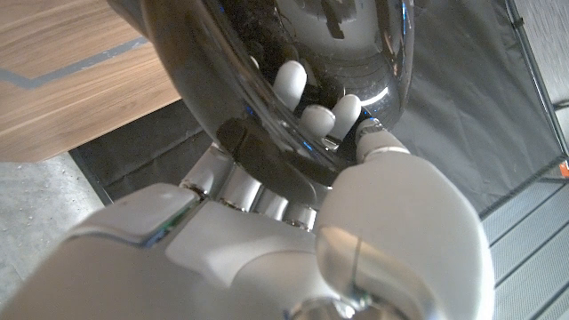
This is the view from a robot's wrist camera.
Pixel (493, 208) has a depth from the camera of 0.799 meters.
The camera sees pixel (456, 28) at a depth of 0.770 meters.
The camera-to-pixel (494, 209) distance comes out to 0.800 meters.
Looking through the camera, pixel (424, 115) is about 0.743 meters away.
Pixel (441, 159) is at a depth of 0.758 meters.
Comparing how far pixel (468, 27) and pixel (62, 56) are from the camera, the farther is pixel (468, 27).
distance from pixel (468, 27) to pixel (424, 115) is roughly 0.389 meters
